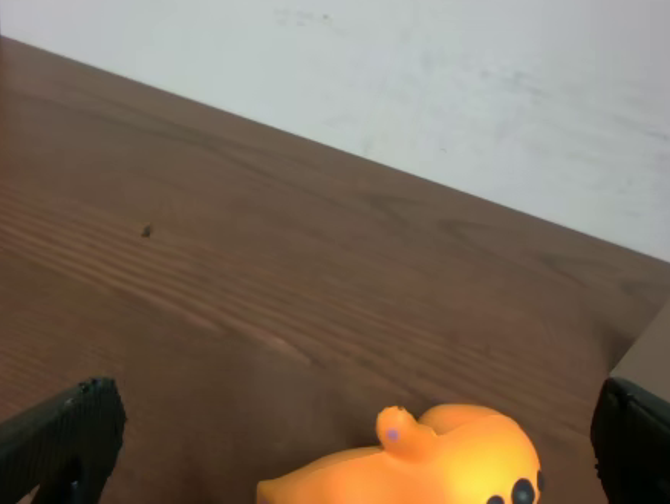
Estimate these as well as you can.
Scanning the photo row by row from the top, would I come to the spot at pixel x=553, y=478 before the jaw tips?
nope
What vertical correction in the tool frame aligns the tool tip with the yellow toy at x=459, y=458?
down by 108 mm
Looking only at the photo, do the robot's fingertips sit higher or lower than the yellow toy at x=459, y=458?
higher
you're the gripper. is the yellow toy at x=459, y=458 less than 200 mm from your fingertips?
yep
